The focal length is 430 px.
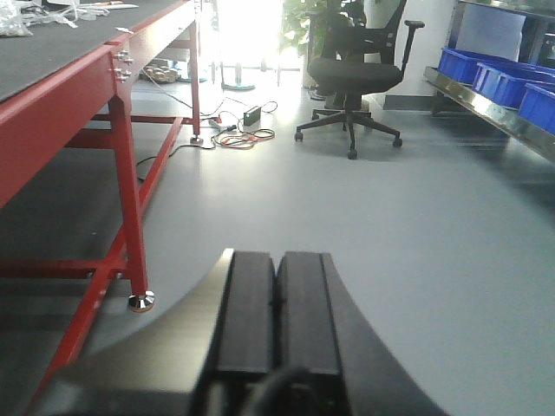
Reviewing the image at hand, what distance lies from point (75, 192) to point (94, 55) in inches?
50.06

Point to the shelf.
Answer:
(485, 101)

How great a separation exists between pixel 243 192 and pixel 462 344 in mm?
1108

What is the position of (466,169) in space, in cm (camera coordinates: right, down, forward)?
(100.3, -9.8, 216.3)

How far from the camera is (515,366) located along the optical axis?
4.212 feet

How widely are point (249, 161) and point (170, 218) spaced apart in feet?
2.602

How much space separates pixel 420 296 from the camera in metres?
1.512

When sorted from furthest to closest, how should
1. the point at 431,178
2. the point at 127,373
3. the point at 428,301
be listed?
the point at 431,178, the point at 428,301, the point at 127,373

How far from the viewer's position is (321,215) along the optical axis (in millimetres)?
1944

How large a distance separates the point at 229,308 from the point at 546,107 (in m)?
2.483

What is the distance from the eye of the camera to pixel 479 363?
4.206 ft

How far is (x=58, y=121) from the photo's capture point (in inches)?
26.74

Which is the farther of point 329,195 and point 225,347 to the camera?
point 329,195

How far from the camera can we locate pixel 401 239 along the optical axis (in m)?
1.732

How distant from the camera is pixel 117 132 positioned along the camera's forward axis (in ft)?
3.555

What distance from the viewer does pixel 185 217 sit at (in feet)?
5.937

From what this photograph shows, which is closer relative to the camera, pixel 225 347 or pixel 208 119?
pixel 225 347

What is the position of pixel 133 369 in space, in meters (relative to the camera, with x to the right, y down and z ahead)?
(-0.020, 0.027, 0.064)
